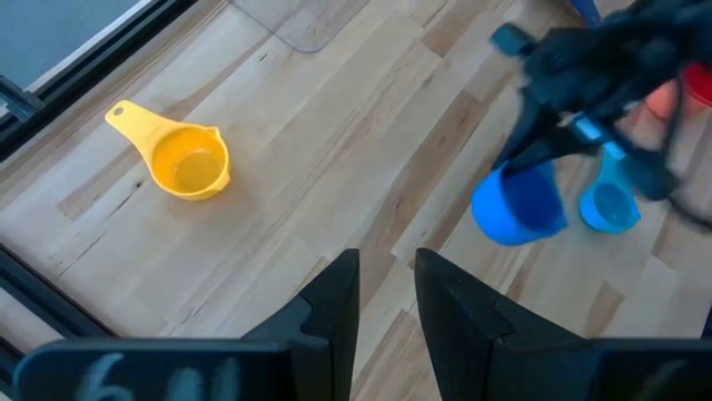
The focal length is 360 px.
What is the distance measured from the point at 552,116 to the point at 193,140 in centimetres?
33.4

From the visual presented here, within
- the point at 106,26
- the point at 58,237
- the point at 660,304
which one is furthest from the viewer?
the point at 660,304

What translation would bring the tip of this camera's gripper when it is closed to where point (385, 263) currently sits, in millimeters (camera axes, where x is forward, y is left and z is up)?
(279, -19, -45)

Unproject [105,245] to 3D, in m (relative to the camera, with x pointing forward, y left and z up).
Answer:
(0.347, 0.246, -0.040)

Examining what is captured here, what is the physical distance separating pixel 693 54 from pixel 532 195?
5.72 inches

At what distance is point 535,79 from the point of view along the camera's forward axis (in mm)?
274

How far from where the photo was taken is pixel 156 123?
13.57 inches

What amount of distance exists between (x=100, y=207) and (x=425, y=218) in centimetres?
33.7

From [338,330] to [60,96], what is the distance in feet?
1.46

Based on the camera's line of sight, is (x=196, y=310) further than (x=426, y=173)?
No

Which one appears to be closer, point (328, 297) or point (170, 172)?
point (328, 297)

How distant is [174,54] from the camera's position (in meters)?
0.41

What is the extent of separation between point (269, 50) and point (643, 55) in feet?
1.19

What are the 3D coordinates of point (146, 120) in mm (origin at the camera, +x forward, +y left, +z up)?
(345, 204, 80)

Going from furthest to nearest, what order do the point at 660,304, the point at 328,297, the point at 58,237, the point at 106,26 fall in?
the point at 660,304 → the point at 106,26 → the point at 58,237 → the point at 328,297

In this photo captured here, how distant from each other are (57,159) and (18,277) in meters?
0.12

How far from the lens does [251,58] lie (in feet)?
1.39

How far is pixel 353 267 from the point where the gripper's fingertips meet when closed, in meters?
0.02

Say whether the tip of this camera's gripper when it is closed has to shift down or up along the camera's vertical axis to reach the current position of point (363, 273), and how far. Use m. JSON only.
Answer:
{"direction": "down", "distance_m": 0.054}

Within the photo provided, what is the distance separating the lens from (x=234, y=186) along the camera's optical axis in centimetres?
38.3

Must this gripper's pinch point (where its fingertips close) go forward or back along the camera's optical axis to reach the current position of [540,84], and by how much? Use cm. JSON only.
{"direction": "forward", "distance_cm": 16.3}

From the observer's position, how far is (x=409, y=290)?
385 mm

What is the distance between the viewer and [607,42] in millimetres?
225

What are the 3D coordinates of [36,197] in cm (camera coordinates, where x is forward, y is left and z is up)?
(34.8, 31.4, 0.6)

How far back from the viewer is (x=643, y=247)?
44.6cm

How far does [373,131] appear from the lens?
1.396 feet

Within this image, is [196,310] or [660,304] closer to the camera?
[196,310]
